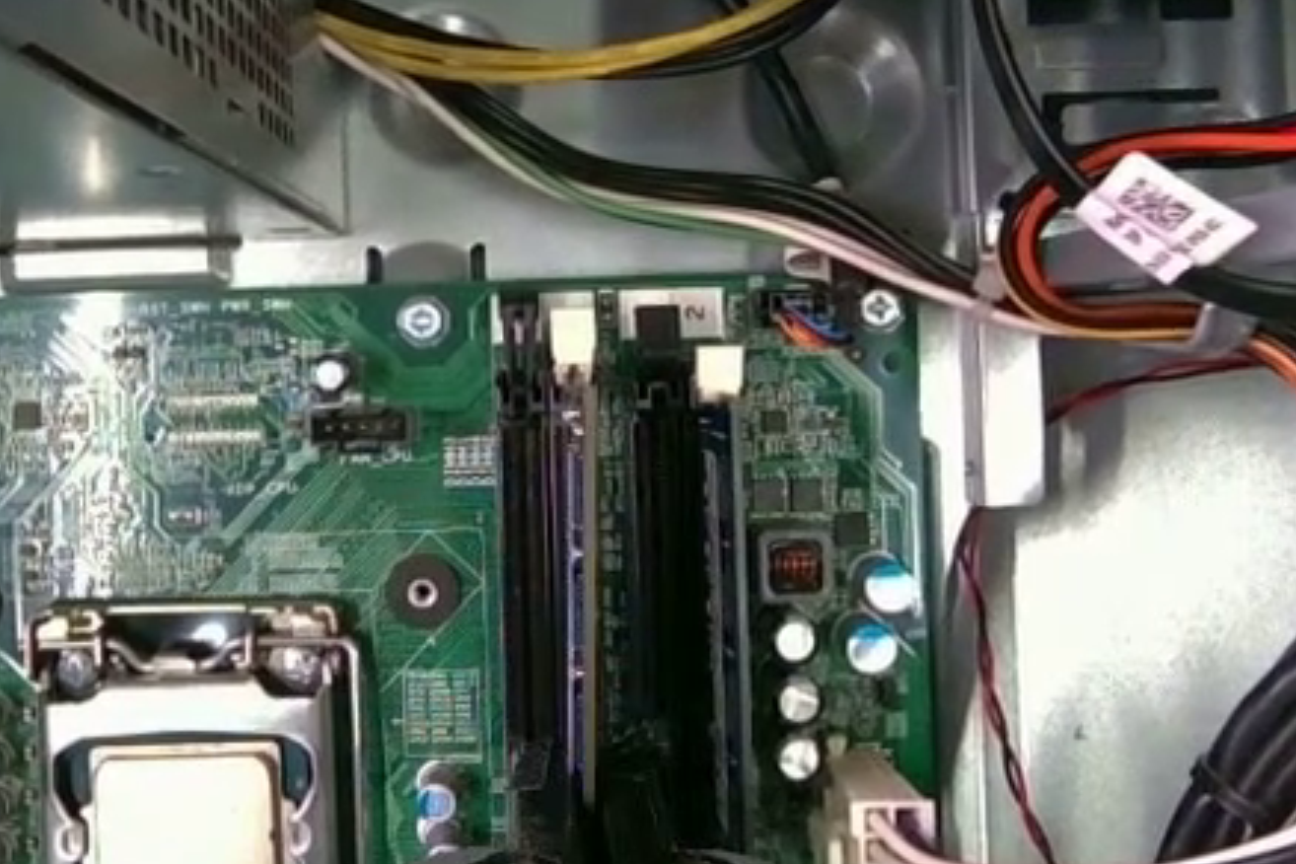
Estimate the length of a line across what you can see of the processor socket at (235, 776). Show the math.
Physical span ≈ 4.9 cm
Endpoints: (50, 790), (360, 768)
Span in the image = √((360 − 50)² + (790 − 768)²) = 311 px
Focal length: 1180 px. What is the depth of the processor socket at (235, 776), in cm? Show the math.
Distance from the camera = focal length × physical span / span in the image = 1180 × 4.9 / 311 = 18.6 cm
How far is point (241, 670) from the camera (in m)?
0.185
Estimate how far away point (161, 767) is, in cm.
18.2
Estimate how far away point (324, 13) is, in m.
0.177
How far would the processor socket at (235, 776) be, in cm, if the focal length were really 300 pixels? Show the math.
Distance from the camera = focal length × physical span / span in the image = 300 × 4.9 / 311 = 4.7 cm
